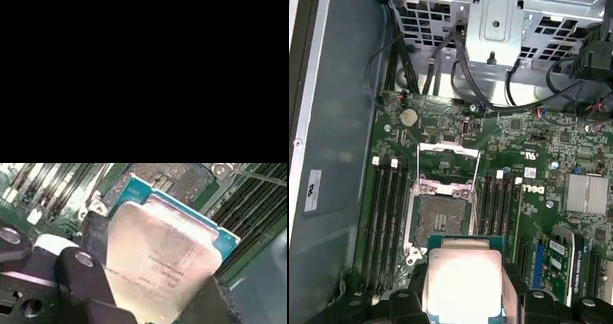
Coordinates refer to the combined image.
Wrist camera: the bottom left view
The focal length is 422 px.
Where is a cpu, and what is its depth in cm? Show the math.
Location: (158, 264)
Endpoints: (106, 231), (198, 288)
Size in the image = √((198 − 106)² + (288 − 231)²) = 108 px
Real size ≈ 4.0 cm
Depth = focal length × real size ÷ size in the image = 422 × 4.0 ÷ 108 = 15.6 cm
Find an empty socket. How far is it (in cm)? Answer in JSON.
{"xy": [168, 164], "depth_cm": 27.3}
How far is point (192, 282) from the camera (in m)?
0.15
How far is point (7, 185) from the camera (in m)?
0.29
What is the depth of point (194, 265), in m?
0.15
